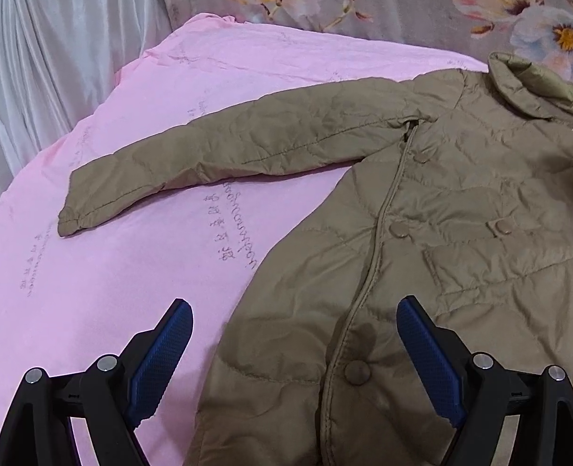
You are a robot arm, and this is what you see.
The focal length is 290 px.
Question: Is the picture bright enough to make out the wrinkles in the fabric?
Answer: Yes, the lighting is bright and even, and the wrinkles show clearly.

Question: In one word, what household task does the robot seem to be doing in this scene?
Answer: Folding

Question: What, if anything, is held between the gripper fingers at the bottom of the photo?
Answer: Nothing appears to be held

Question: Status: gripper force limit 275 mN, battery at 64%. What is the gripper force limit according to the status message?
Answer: 275 mN

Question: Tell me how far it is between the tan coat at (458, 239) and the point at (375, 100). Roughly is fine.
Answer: About 8 in.

